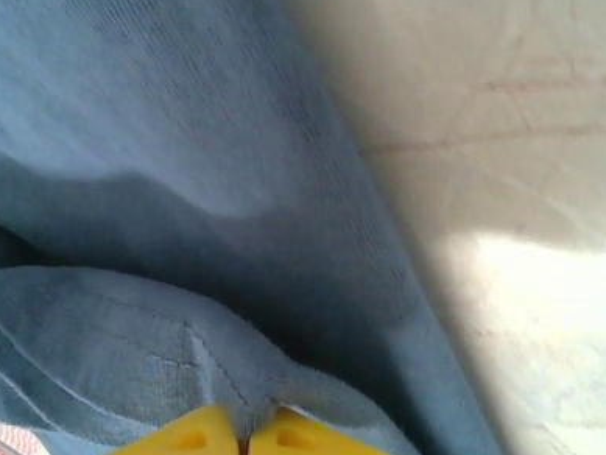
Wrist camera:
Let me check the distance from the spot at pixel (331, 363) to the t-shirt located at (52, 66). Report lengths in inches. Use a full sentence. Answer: From the spot at pixel (331, 363) to the t-shirt located at (52, 66) it is 2.9 in.
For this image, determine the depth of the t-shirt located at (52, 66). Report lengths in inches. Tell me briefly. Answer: The depth of the t-shirt located at (52, 66) is 3.7 in.
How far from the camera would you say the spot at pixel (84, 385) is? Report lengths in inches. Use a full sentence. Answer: The z-distance from the camera to the spot at pixel (84, 385) is 4.5 in.
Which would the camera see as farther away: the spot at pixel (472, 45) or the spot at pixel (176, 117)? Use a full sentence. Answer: Comparing how far the spot at pixel (472, 45) and the spot at pixel (176, 117) are from the camera, the farther is the spot at pixel (176, 117).
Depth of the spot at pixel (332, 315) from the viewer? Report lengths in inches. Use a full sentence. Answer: The z-distance from the camera to the spot at pixel (332, 315) is 4.2 in.
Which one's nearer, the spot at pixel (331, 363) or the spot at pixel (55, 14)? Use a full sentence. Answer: Between the spot at pixel (331, 363) and the spot at pixel (55, 14), the one closer to the camera is the spot at pixel (55, 14).
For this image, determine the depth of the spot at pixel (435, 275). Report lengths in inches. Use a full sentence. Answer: The spot at pixel (435, 275) appears at a camera distance of 3.9 in.
